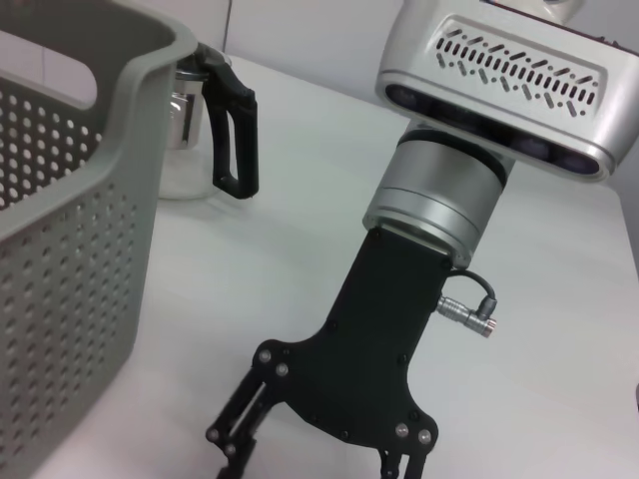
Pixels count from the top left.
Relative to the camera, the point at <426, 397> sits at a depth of 40.0 cm.
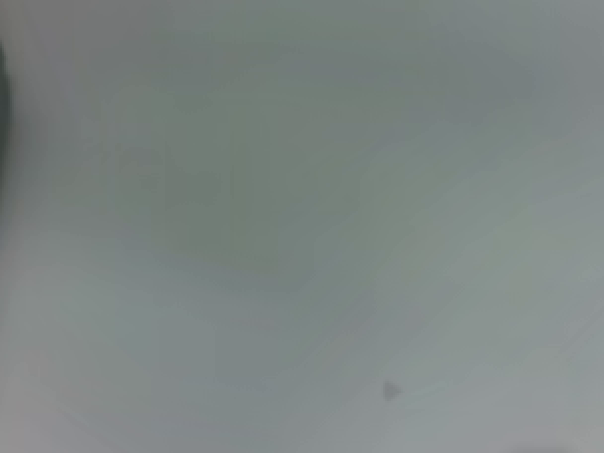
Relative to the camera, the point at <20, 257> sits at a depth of 24.2 cm.
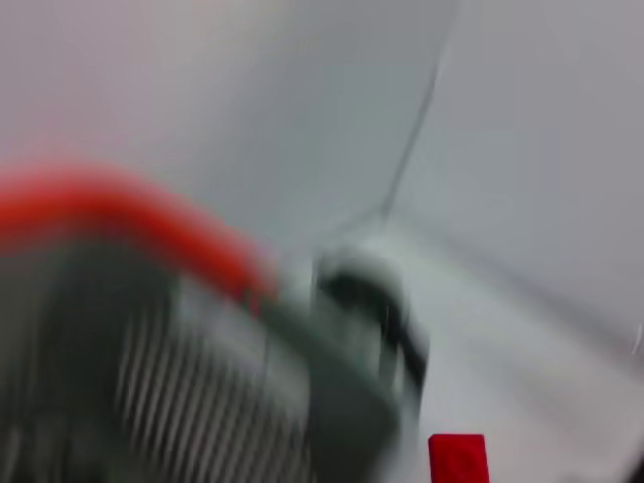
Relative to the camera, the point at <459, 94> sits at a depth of 83.2 cm.
